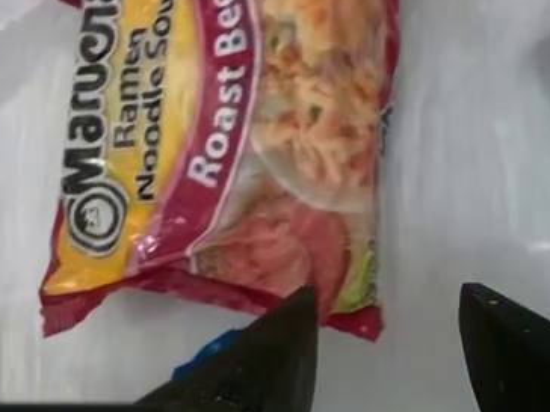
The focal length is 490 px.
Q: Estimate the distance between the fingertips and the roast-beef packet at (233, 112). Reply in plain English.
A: Estimated at 62 millimeters.
